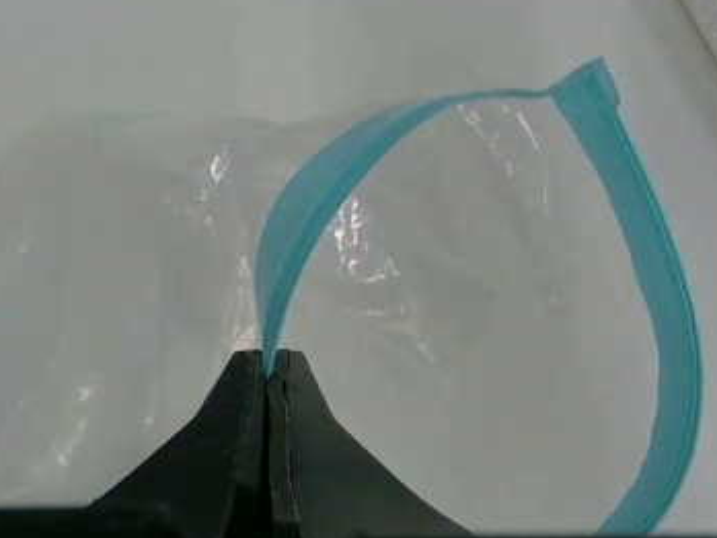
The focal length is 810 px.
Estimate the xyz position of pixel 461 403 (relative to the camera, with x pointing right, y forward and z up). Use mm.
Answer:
(52, 421, -69)

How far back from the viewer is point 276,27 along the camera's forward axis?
0.447 m

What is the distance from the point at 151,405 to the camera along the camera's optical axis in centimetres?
36.1

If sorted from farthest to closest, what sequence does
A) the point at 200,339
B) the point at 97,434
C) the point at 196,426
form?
the point at 200,339 → the point at 97,434 → the point at 196,426

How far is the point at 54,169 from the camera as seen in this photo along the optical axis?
37.5cm

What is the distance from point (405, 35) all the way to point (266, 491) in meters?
0.425

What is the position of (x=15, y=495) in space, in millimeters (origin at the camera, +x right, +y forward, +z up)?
(-146, 327, -97)

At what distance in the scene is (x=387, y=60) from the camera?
1.538ft

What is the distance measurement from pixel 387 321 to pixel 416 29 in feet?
0.601

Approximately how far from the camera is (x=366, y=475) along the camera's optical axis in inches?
3.52

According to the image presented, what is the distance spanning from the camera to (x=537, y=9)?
1.722 feet

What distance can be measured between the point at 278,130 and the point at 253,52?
48mm

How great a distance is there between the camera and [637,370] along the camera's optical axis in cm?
47.6

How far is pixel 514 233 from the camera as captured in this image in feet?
1.533

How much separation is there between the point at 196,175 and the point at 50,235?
0.261 ft

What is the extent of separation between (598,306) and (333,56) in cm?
20.9

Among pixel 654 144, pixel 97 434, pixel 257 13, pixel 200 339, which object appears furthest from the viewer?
pixel 654 144

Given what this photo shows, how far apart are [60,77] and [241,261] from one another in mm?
131

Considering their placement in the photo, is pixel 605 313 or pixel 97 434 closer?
pixel 97 434

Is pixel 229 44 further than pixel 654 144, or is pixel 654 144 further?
pixel 654 144

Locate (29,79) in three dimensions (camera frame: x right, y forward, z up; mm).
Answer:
(-164, 383, 95)

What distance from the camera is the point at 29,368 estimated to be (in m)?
0.345
